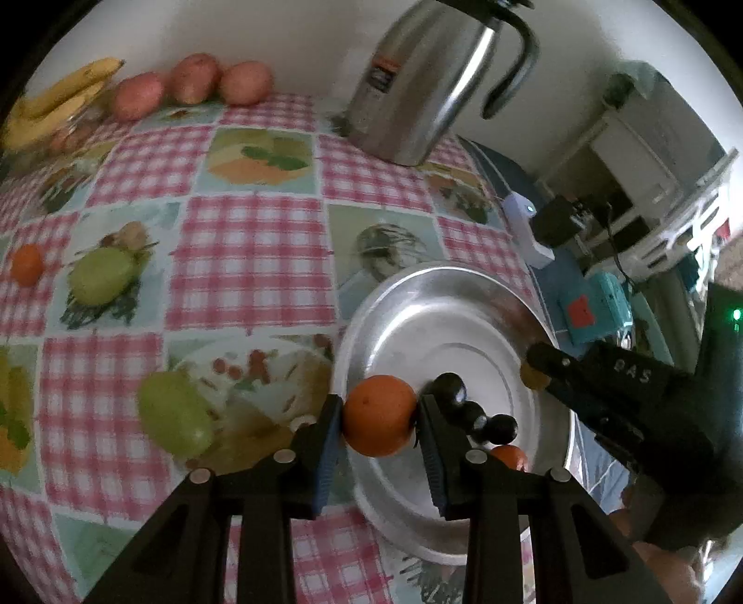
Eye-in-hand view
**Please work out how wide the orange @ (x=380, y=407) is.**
0.029 m

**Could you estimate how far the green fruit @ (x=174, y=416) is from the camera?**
0.113 m

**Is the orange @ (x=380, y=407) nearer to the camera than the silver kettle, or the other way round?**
the orange

